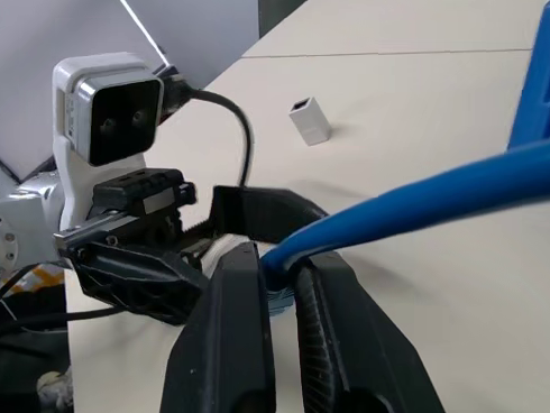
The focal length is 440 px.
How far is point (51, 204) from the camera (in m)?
0.258
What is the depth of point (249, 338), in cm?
6.6
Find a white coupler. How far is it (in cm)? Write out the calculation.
Pixel: (310, 121)
Edge pixels: (298, 129), (324, 114)
Apparent span = √((324 − 298)² + (129 − 114)²) = 30 px
Actual span ≈ 2.3 cm
Depth = focal length × actual span / apparent span = 440 × 2.3 / 30 = 33.7 cm
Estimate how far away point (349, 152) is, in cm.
32.3
